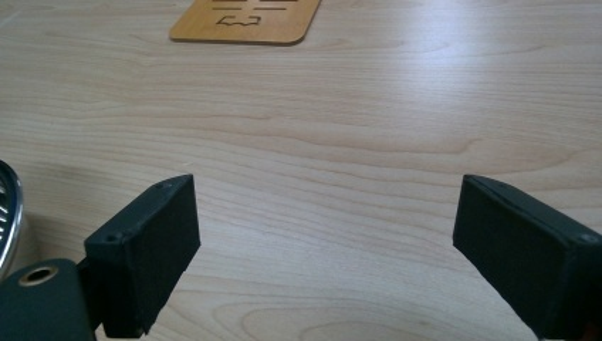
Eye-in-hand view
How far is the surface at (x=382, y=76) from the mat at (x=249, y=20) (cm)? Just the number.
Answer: 14.9
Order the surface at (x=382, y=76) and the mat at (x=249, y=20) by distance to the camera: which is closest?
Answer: surface at (x=382, y=76)
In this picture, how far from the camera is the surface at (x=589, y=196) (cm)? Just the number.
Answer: 15.8
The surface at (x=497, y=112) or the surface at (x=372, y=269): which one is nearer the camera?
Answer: surface at (x=372, y=269)
